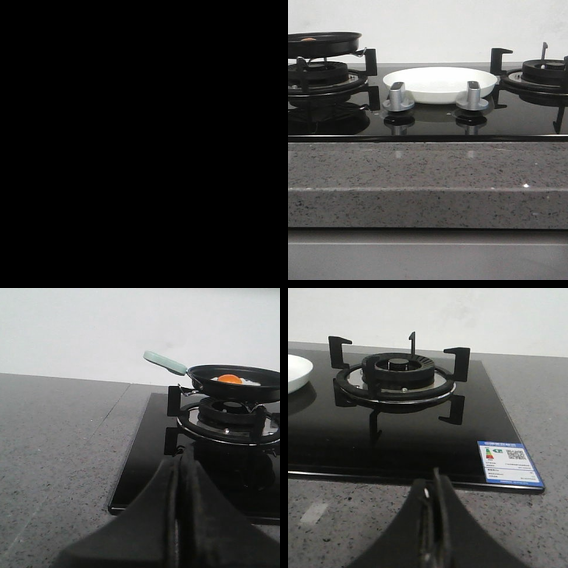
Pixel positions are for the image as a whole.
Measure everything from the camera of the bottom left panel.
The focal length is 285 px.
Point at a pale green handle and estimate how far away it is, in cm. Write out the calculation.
Position in the image: (164, 360)
Edge pixels: (144, 353), (187, 372)
Size in the image = sqrt((187 - 144)^2 + (372 - 353)^2) = 47 px
Physical size: about 6.4 cm
Depth = focal length * physical size / size in the image = 285 * 6.4 / 47 = 38.8 cm
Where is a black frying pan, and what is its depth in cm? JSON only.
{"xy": [245, 393], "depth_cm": 38.0}
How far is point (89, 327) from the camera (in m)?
0.684
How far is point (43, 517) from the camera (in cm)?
24.0
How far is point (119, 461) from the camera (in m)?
0.340
